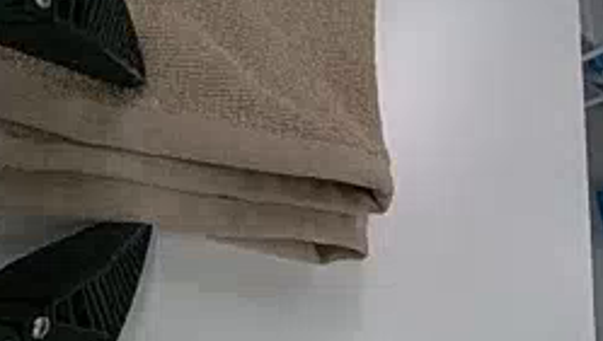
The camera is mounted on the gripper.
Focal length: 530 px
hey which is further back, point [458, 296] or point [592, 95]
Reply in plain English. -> My answer is point [592, 95].
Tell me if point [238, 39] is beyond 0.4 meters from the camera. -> No.
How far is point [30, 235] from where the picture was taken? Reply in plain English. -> It's 0.188 meters away.
